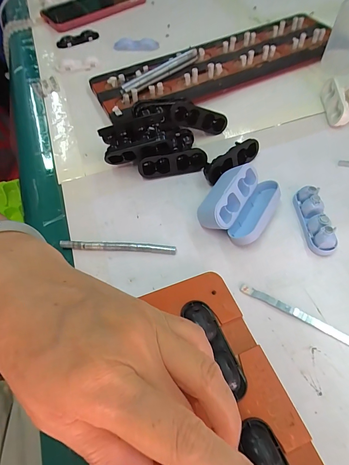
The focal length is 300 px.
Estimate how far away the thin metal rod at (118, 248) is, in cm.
24.0
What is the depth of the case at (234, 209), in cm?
24.4
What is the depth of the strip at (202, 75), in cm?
35.9
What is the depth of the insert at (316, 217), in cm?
23.9
